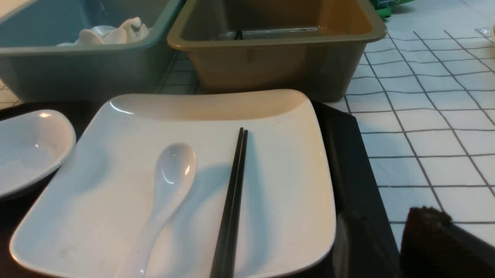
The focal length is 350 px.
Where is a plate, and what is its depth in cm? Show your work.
Location: (290, 174)
Edge pixels: (45, 190), (331, 182)
Span in the image = sqrt((331 - 45)^2 + (190 - 182)^2) = 286 px
True span: about 24.5 cm
Depth = focal length * true span / span in the image = 350 * 24.5 / 286 = 30.0 cm
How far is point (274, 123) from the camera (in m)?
0.383
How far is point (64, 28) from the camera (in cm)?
55.3
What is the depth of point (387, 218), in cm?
26.1
